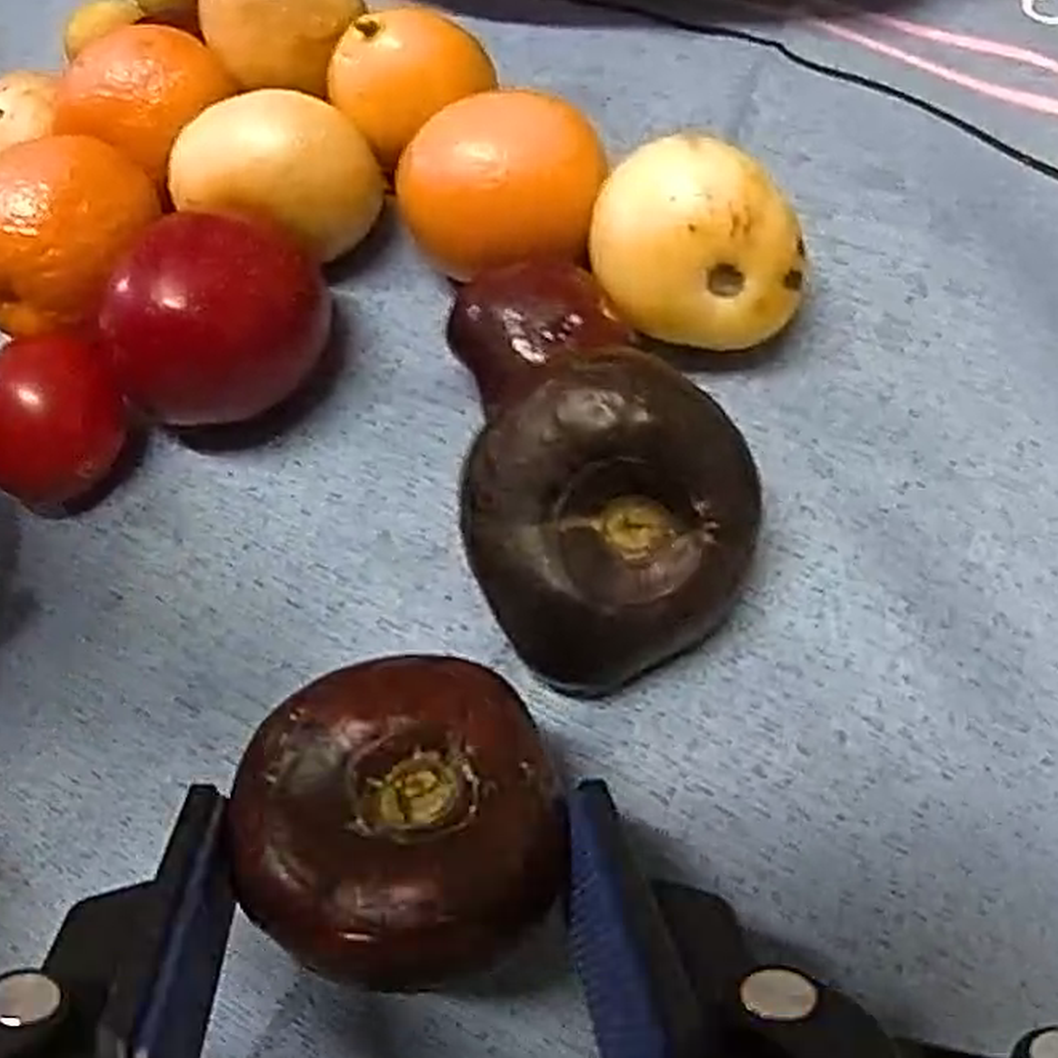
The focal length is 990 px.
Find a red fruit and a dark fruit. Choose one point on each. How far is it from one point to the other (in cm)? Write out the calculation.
Red fruit: at (208, 314), depth ≈ 15.9 cm
Dark fruit: at (396, 805), depth ≈ 11.1 cm
Difference in the image plane ≈ 7.6 cm
Depth difference = 15.9 - 11.1 = 4.8 cm
Straight-line distance = √(difference in the image plane² + depth difference²) = √(7.6² + 4.8²) = 9.0 cm
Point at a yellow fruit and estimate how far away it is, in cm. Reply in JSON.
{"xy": [698, 256], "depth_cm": 14.9}
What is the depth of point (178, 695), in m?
0.162
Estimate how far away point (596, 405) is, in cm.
13.3
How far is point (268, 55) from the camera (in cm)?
19.2
